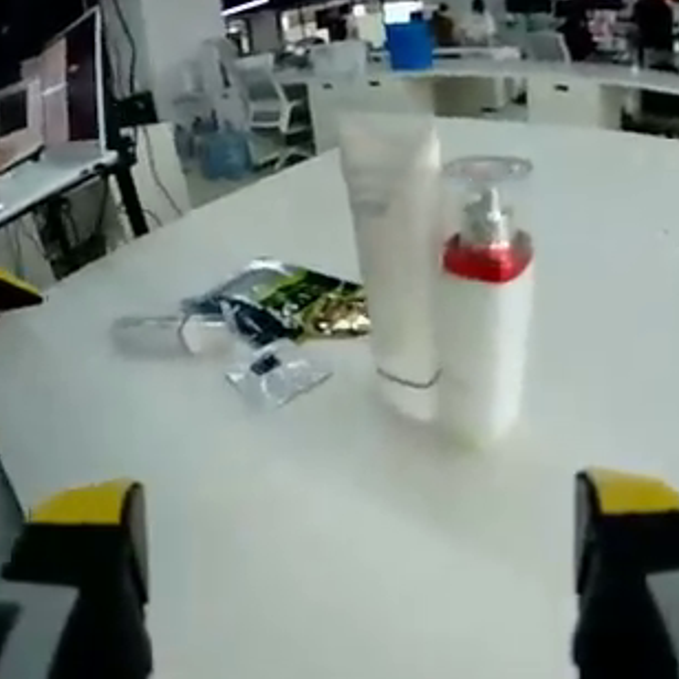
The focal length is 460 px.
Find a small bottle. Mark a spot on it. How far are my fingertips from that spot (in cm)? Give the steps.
Where the fingertips would meet: pixel (398, 464), depth ≈ 12.8 cm
Small bottle: pixel (488, 252), depth ≈ 20.1 cm
Forward = object depth - fingertip depth = 20.1 - 12.8 = 7.3 cm
Right of the fingertips ≈ 4.6 cm
Down from the fingertips ≈ -6.6 cm
Total distance = √(forward² + right² + down²) = √(7.3² + 4.6² + (-6.6)²) = 10.9 cm
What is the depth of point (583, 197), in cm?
58.1
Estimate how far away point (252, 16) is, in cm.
507.0
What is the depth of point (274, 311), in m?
0.417
